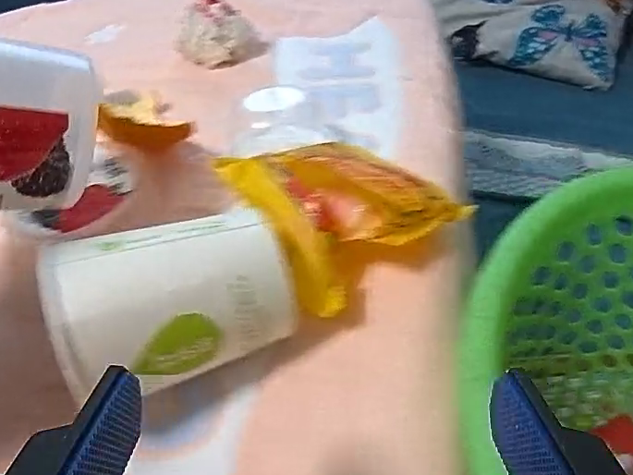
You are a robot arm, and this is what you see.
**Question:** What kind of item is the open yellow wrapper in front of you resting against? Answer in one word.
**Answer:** Cup

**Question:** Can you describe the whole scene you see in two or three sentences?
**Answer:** Several pieces of what looks like litter lie on a peach-pink cloth, including a white cup on its side with a green leaf-like mark, an open yellow wrapper, a clear container and a crumpled item. On the left is another white container with a red and dark fruit design, near an orange-yellow scrap. A green basket with holes stands on the right, and a cushion with a butterfly pattern is visible in the background.

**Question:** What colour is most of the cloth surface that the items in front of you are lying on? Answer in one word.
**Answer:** Pink

**Question:** the white paper cup near (173, 315) broader than 4 centimeters
Return a boolean.
**Answer:** true

**Question:** How far does the camera sit from the white paper cup near (173, 315)? In cm, please.
**Answer:** 18.2 centimeters

